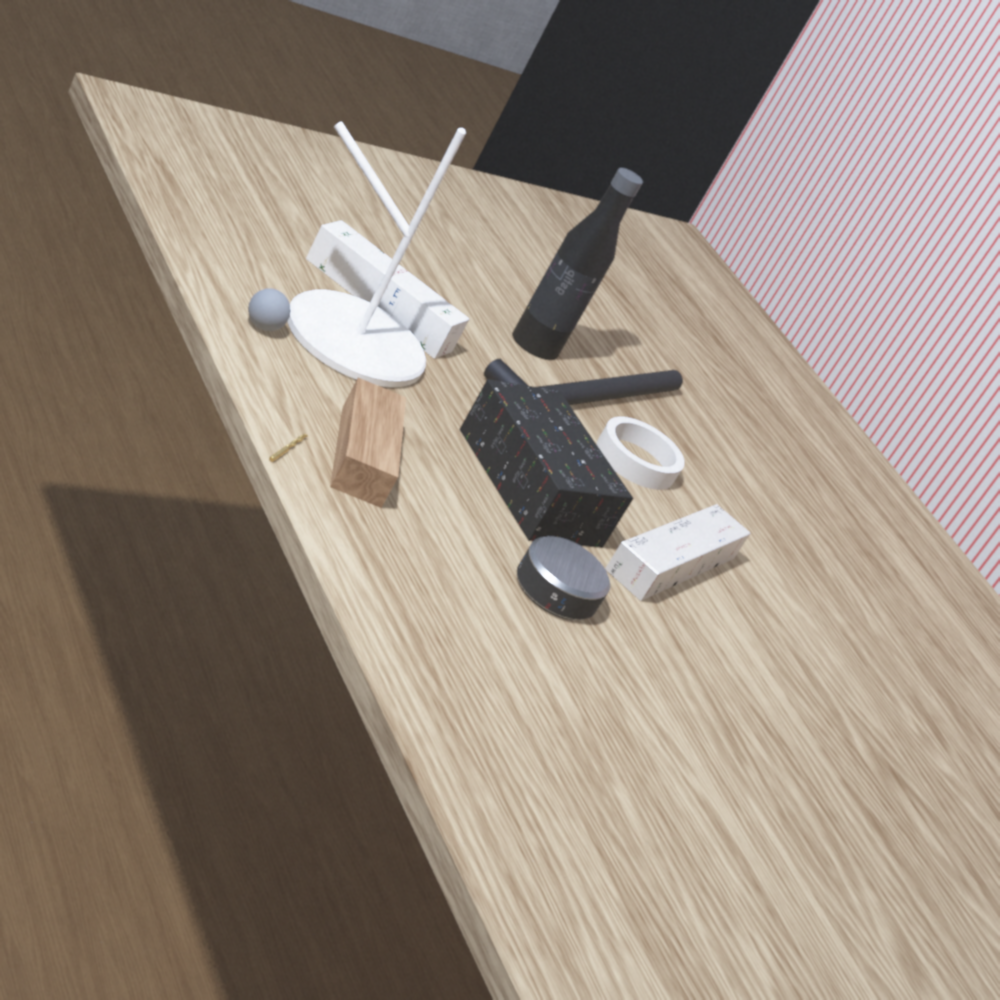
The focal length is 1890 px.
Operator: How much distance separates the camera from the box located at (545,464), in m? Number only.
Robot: 1.82
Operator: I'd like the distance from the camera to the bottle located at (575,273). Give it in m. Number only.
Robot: 2.10
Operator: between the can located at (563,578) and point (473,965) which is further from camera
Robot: point (473,965)
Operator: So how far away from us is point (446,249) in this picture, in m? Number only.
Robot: 2.27
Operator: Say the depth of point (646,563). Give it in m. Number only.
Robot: 1.82
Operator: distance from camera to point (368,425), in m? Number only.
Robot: 1.78
